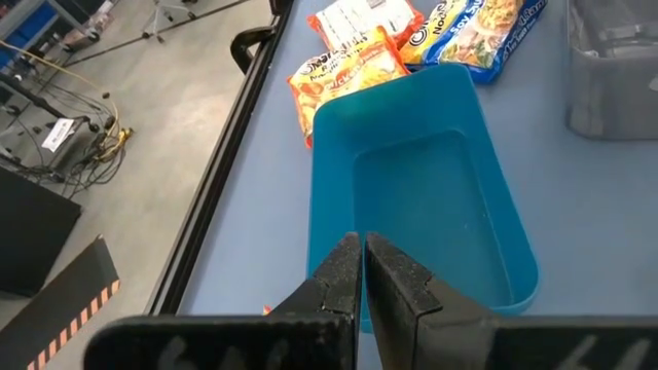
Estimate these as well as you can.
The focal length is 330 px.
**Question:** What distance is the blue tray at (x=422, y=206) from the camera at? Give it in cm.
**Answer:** 27.4 cm

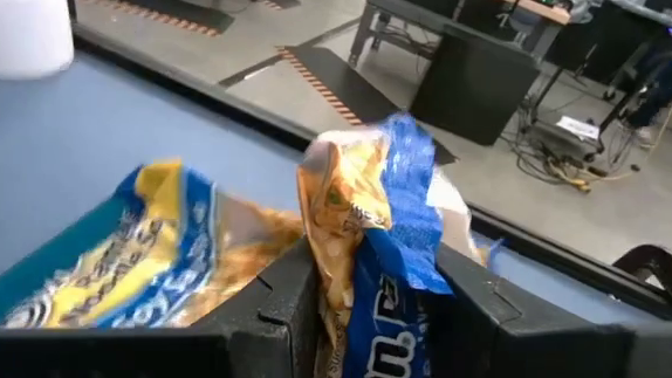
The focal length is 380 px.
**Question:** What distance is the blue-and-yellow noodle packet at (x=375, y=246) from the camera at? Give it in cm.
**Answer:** 7.6 cm

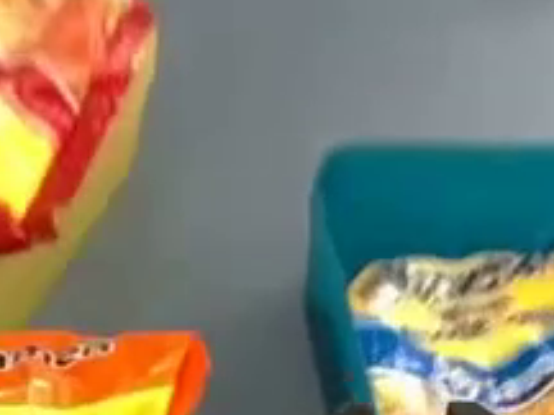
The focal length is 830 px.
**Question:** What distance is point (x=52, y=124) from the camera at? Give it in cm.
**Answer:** 26.4 cm

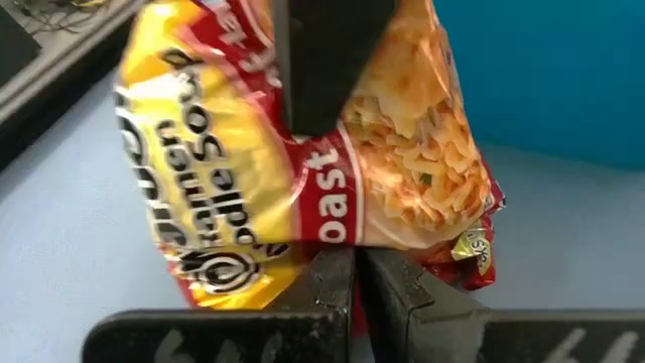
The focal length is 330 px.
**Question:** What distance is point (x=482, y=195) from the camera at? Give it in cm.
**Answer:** 9.1 cm

